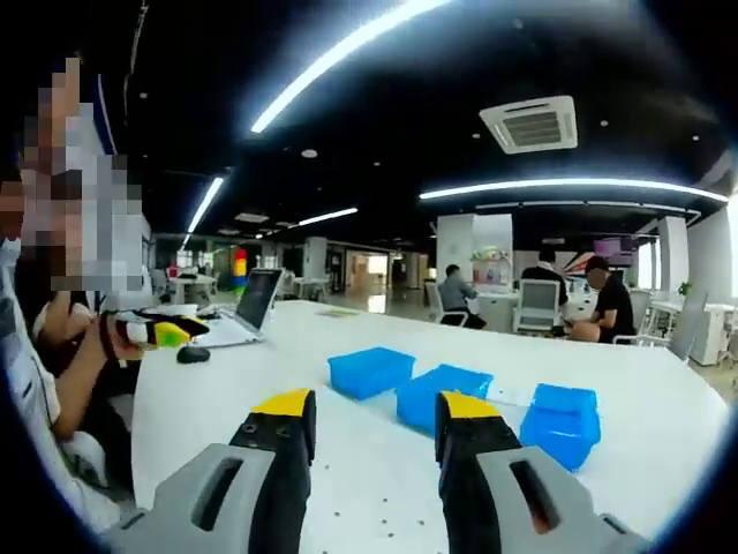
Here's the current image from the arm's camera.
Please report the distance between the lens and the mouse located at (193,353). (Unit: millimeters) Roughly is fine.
478 mm, roughly.
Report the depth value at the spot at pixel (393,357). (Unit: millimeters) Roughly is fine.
570 mm or so.
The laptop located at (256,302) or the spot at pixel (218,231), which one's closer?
The laptop located at (256,302), by the look of it.
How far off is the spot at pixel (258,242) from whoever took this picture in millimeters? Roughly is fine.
5363 mm or so.
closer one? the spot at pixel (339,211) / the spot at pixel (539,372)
The spot at pixel (539,372) is nearer the lens.
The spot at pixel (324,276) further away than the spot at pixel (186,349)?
yes
